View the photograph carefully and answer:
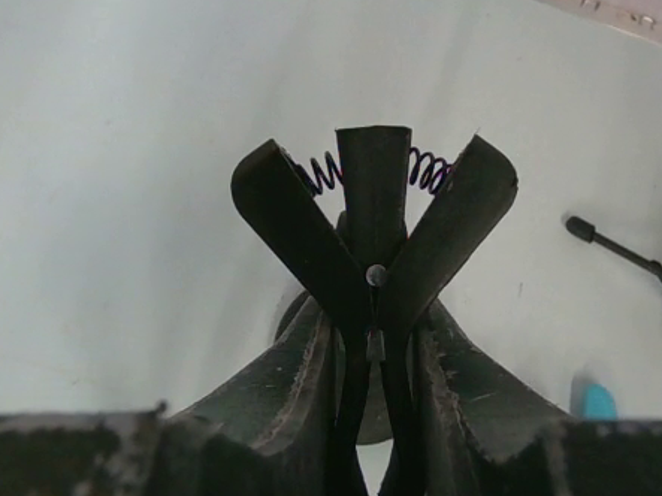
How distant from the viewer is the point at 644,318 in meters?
0.445

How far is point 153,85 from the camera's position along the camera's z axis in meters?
0.481

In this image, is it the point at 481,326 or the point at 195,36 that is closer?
the point at 481,326

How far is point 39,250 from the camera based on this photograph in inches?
17.65

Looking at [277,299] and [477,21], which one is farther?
[477,21]

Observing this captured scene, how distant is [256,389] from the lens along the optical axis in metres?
0.089

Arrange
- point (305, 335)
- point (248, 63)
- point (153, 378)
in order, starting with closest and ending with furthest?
point (305, 335), point (153, 378), point (248, 63)

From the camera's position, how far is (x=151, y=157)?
467 millimetres

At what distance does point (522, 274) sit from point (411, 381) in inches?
13.96

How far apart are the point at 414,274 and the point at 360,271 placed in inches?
0.42

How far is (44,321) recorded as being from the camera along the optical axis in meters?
0.437

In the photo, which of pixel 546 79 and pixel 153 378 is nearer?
pixel 153 378

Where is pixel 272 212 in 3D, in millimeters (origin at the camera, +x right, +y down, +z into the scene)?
(-10, -6, 116)

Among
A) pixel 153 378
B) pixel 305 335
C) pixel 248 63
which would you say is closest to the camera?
pixel 305 335

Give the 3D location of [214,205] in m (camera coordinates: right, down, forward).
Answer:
(-0.081, -0.030, 0.459)

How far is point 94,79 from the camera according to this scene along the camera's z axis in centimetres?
48.1

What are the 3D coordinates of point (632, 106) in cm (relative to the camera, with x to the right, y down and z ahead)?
(23.8, -11.1, 48.7)

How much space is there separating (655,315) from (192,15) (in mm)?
412

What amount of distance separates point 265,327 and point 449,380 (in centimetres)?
35.5

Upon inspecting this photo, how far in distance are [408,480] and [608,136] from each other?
43.6cm

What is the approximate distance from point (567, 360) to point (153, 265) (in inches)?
11.50

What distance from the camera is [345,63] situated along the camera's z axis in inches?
19.26

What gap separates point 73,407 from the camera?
0.424 m
